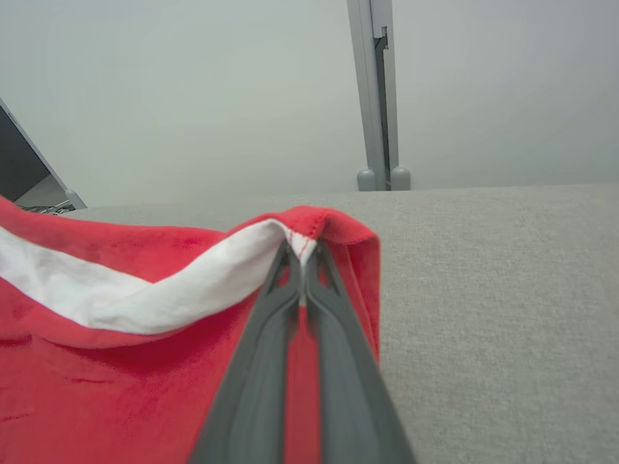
How much distance separates the camera from pixel (534,209)? A rough figure will do. Tell me briefly.
About 31cm.
Estimate how far from the lens pixel (501,219) is. A rough figure will do. Tell me briefly.
About 31cm.
Pixel (534,209) and pixel (545,330): distance? A rough figure will do. Tell me briefly.
Somewhere around 15cm.
How far off is pixel (373,60) from pixel (587,145)? A rough figure will do. Answer in a sentence.
It comes to 40cm.
